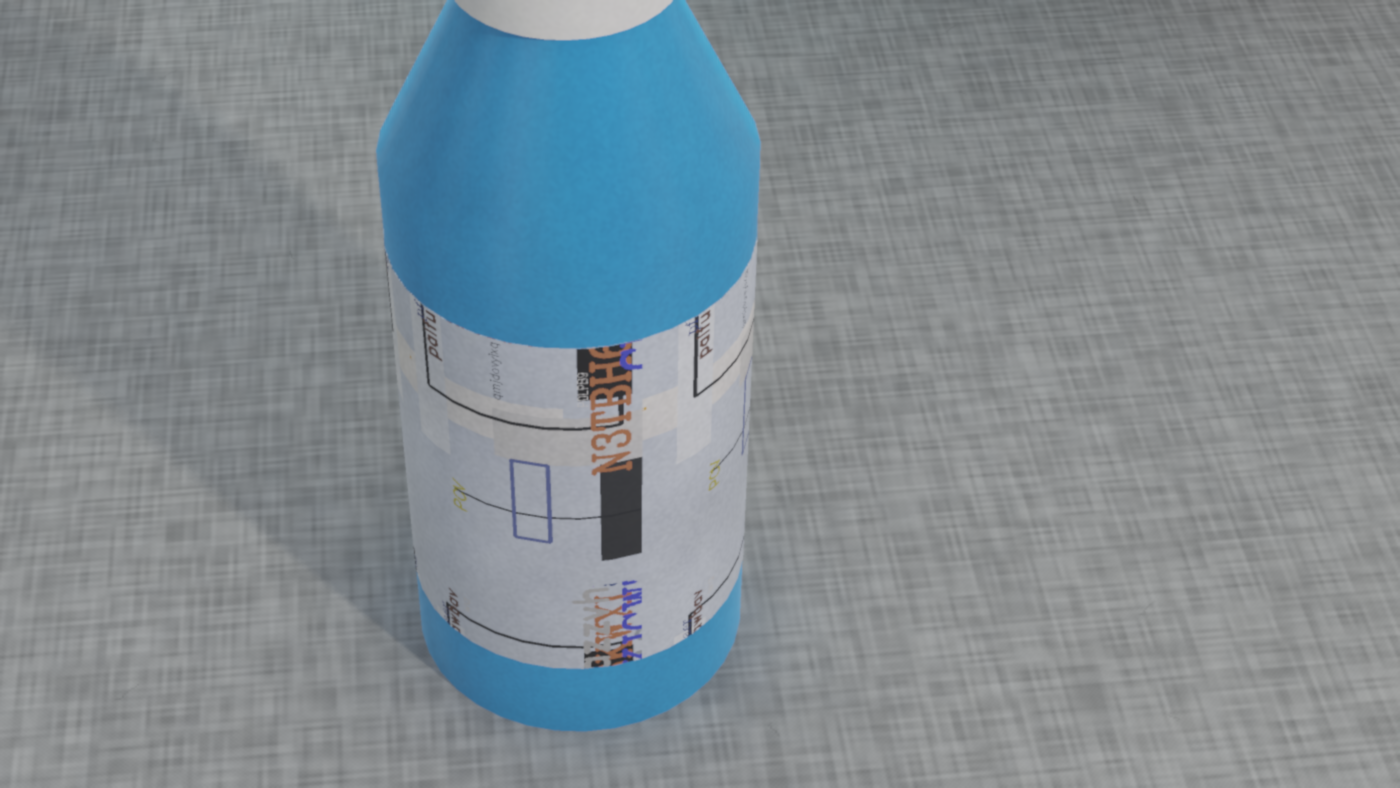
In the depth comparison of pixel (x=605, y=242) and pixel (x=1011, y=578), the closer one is pixel (x=605, y=242).
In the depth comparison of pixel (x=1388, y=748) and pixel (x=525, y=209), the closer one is pixel (x=525, y=209).
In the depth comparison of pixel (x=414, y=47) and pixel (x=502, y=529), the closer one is pixel (x=502, y=529).
